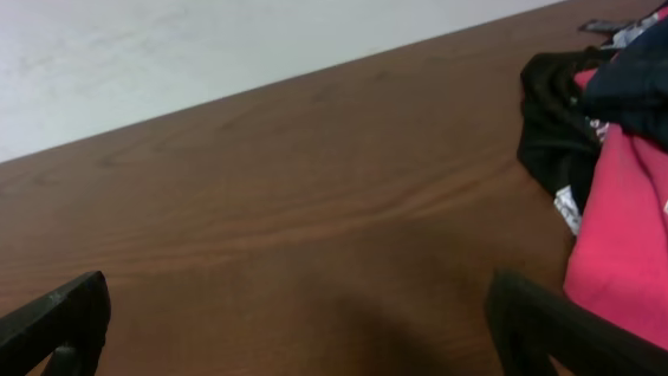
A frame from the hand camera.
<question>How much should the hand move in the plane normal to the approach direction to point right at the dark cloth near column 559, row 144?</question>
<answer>Aligning the claw with the dark cloth near column 559, row 144 in the gripper frame takes 22.5 cm right and 5.1 cm down.</answer>
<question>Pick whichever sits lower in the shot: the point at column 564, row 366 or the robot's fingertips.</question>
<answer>In the shot, the point at column 564, row 366 appears lower than the robot's fingertips.</answer>
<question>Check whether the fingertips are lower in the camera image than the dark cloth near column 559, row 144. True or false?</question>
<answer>True.</answer>
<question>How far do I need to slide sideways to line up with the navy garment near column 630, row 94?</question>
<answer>Relative to the jaws, the side-to-side position of the navy garment near column 630, row 94 is 25.6 cm right.</answer>
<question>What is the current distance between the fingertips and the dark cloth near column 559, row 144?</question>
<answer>The separation between the fingertips and the dark cloth near column 559, row 144 measures 32.7 cm.</answer>
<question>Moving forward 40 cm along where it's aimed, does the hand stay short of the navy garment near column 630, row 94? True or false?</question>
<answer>false</answer>
